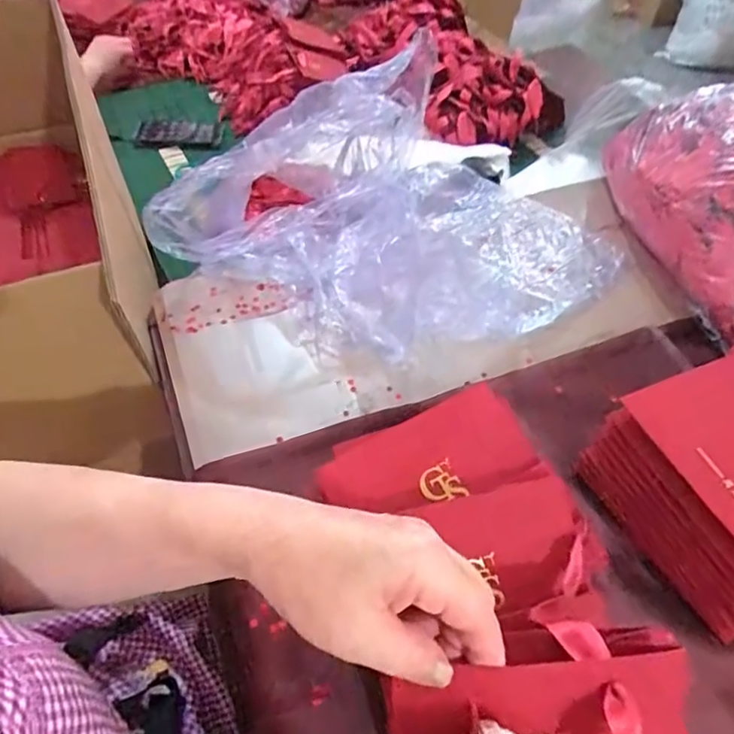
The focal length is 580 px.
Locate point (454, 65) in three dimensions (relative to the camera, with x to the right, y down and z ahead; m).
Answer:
(0.168, -0.579, 1.112)

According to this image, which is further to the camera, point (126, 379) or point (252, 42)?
point (252, 42)

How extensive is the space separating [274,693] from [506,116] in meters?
1.03

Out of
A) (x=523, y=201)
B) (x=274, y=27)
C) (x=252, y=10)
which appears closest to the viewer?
(x=523, y=201)

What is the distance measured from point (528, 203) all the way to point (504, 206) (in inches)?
1.16

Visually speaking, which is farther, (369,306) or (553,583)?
(369,306)

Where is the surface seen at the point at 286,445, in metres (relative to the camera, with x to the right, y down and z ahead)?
(-0.061, 0.059, 0.438)

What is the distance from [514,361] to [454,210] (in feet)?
0.63

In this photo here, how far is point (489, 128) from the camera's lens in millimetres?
1077

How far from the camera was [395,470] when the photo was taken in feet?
1.26

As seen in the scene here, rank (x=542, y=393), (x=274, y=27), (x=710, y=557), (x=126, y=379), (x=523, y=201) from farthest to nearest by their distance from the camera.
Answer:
1. (x=274, y=27)
2. (x=523, y=201)
3. (x=126, y=379)
4. (x=542, y=393)
5. (x=710, y=557)

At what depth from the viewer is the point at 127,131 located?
1109mm

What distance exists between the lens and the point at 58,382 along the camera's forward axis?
1.667 feet

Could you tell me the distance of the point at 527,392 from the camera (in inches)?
18.54

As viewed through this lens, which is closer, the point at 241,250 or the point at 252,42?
the point at 241,250

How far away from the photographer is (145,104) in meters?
1.23

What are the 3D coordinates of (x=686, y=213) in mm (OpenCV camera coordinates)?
(279, -133, 504)

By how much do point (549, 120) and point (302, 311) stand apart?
2.869 feet

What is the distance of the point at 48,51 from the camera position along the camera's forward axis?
2.486 feet

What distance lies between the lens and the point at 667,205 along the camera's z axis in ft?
1.69

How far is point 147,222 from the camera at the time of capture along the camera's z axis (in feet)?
1.61

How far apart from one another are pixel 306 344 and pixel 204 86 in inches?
37.50

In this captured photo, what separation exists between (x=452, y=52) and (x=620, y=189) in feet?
2.24
